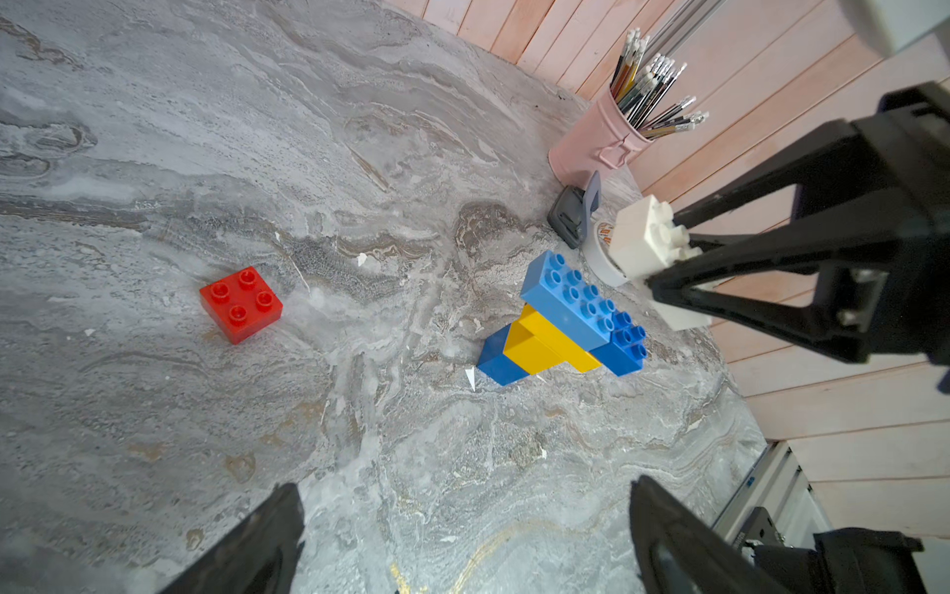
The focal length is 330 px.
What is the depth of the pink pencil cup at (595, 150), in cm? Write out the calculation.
Physical span ~ 8.1 cm
Opposite edges: (574, 124), (613, 171)
Apparent span = sqrt((613 - 574)**2 + (171 - 124)**2) = 61 px
Depth = focal length * physical span / apparent span = 330 * 8.1 / 61 = 43.8 cm
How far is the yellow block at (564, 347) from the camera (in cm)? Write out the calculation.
Physical span ~ 6.3 cm
Opposite edges: (522, 313), (592, 369)
Apparent span = sqrt((592 - 522)**2 + (369 - 313)**2) = 90 px
Depth = focal length * physical span / apparent span = 330 * 6.3 / 90 = 23.1 cm
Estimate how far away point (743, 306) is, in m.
0.140
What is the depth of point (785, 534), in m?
0.456
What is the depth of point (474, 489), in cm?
24.9
